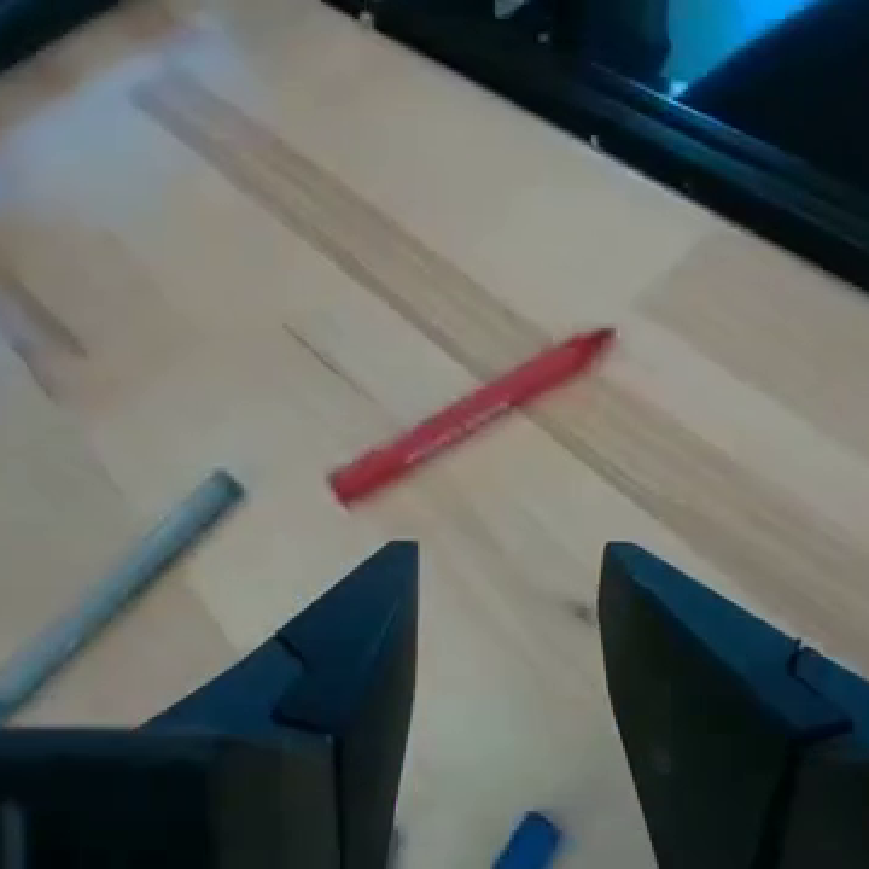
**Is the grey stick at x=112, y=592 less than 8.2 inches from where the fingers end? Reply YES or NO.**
YES

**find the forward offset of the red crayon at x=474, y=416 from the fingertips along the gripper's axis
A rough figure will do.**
0.10 meters from the fingertips.

